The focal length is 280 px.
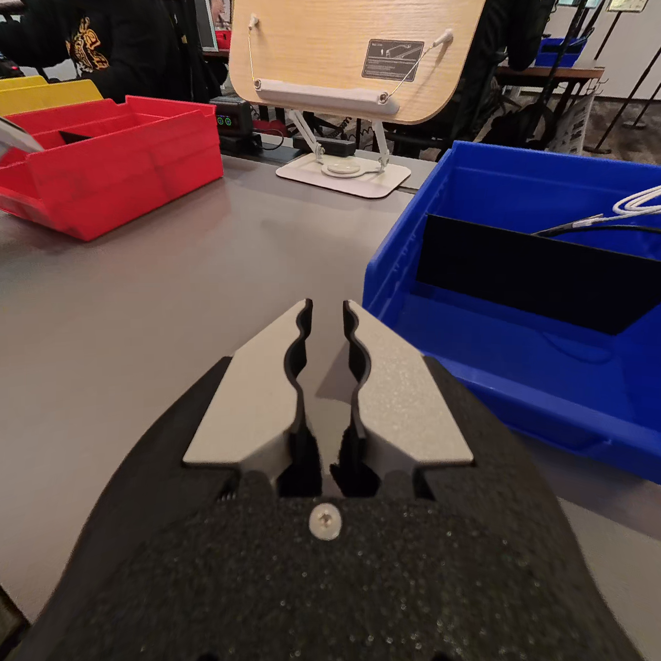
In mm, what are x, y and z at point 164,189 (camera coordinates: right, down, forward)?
(-252, -215, 422)

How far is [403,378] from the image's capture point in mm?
86

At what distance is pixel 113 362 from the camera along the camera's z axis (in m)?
0.236

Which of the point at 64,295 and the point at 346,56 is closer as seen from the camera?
the point at 64,295

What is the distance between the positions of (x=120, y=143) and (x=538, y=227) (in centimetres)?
52.4

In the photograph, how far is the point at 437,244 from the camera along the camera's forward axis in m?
0.266

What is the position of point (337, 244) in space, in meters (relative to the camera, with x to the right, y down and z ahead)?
(0.009, -0.113, 0.364)

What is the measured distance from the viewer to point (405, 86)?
349 mm

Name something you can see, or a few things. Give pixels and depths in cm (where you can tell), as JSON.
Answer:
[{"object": "blue bin", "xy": [501, 375]}, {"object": "grey desk", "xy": [161, 304], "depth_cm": 28.5}, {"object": "stand", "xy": [339, 61], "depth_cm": 36.9}]

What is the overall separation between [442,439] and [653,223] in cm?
36.1

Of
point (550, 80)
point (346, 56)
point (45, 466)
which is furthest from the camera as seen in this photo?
point (550, 80)

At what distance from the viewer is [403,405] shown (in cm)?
7.7

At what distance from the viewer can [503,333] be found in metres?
0.256

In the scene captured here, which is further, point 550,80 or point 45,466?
point 550,80

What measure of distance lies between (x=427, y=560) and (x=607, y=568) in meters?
0.188

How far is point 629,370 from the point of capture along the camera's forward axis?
8.72 inches

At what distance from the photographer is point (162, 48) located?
40.06 inches

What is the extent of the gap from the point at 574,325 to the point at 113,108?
0.761m
